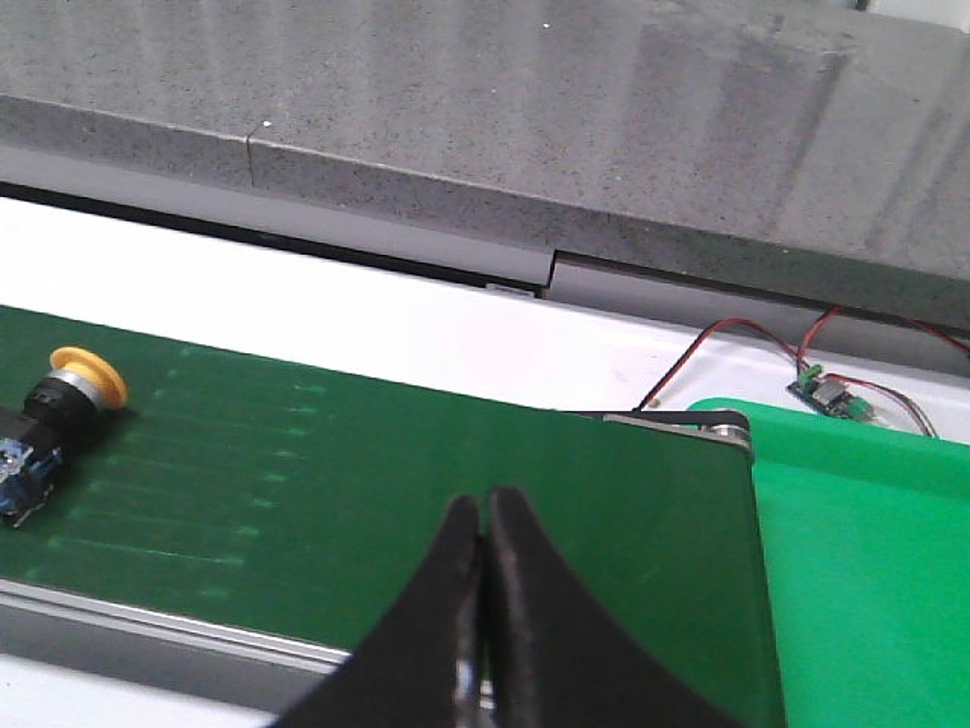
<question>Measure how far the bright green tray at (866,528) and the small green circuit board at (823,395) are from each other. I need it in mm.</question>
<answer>The direct distance between the bright green tray at (866,528) and the small green circuit board at (823,395) works out to 106 millimeters.</answer>
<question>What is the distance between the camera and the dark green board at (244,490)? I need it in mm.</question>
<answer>In this image, the depth of the dark green board at (244,490) is roughly 337 millimeters.</answer>
